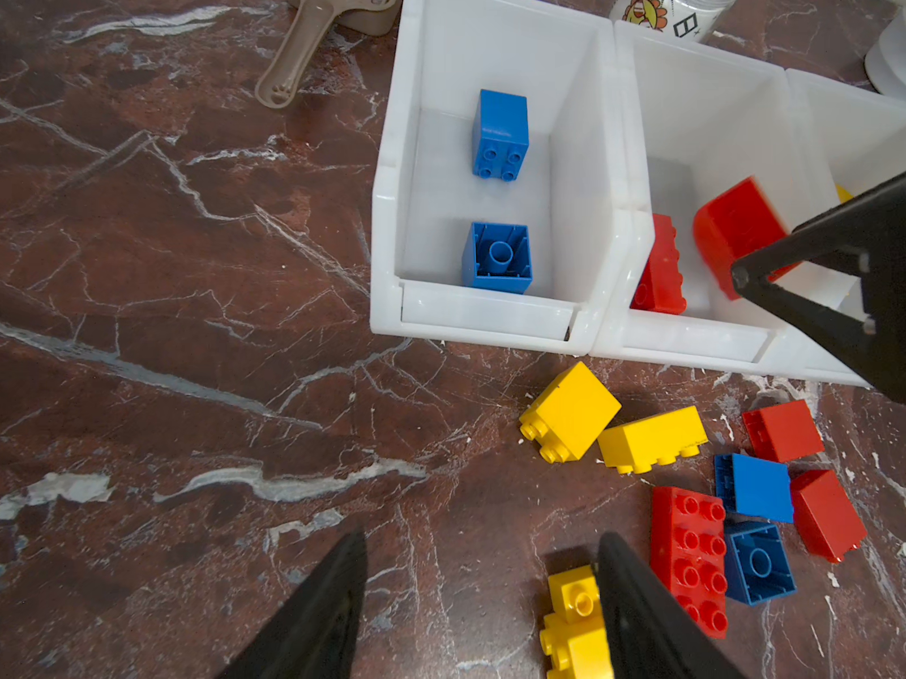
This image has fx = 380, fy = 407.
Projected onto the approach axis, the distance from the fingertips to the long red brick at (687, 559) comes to 70 mm.
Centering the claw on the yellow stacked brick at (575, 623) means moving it 46 mm right and 108 mm down.
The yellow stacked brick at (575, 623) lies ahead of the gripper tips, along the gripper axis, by 44 mm.
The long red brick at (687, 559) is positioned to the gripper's right.
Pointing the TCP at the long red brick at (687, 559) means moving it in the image down.
